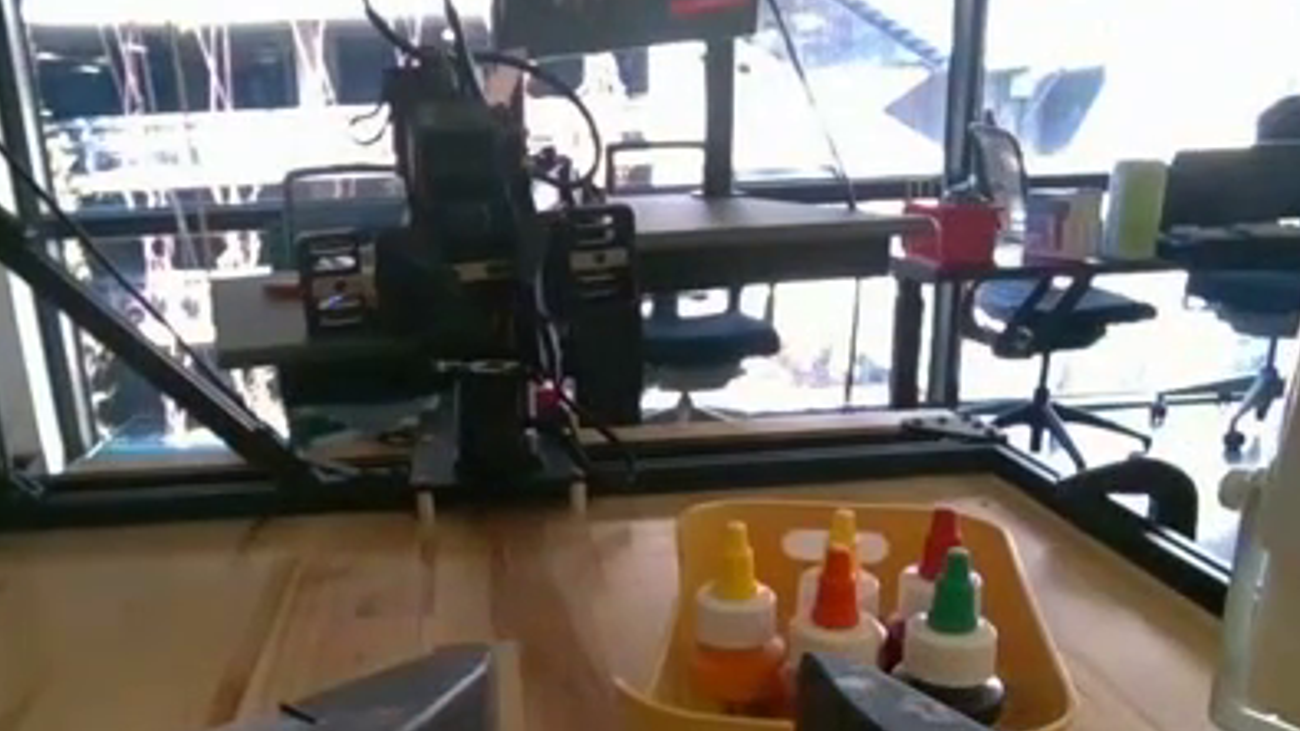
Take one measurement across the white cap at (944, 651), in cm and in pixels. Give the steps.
True size ≈ 2.7 cm
Opposite edges: (905, 647), (997, 657)
Apparent size = √((997 - 905)² + (657 - 647)²) = 93 px
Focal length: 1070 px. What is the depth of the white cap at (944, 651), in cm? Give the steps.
Distance from the camera = focal length · true size / apparent size = 1070 · 2.7 / 93 = 31.1 cm
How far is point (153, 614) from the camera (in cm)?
60.3
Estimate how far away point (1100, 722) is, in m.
0.464
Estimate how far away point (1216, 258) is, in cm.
238.3
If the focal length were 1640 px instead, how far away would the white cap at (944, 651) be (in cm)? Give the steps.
Distance from the camera = focal length · true size / apparent size = 1640 · 2.7 / 93 = 47.6 cm
